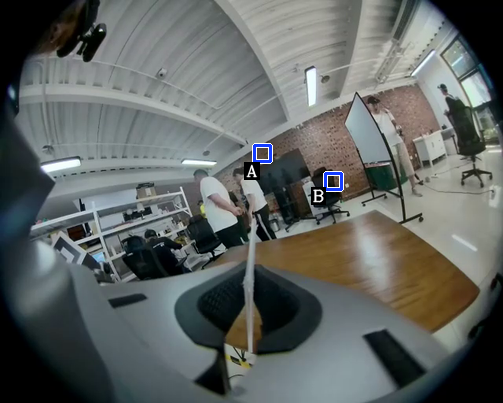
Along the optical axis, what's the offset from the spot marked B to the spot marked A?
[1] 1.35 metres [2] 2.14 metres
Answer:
[1]
